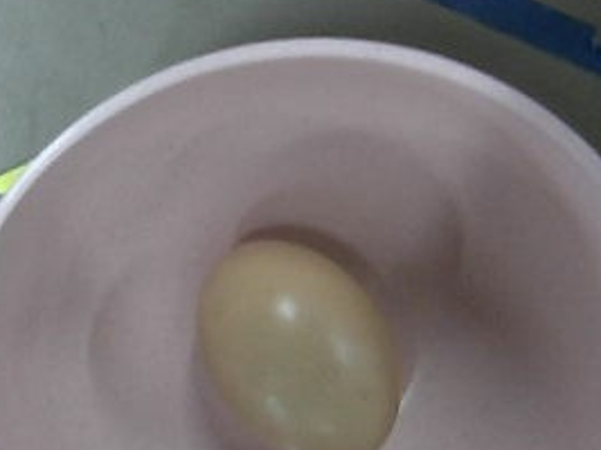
Test: the egg width greater than 9 cm? Answer yes or no.

no

